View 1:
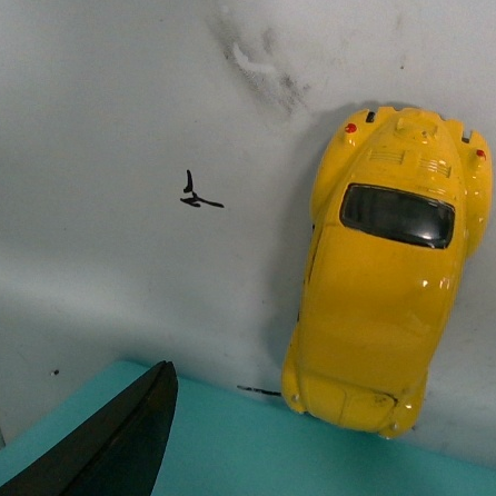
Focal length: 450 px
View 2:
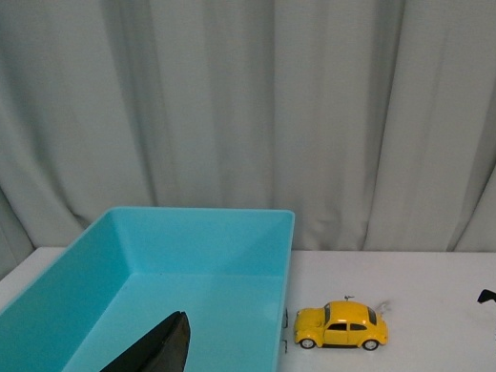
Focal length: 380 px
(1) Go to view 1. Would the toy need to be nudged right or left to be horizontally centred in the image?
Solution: Left
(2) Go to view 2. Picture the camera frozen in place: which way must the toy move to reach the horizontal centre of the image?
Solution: Left
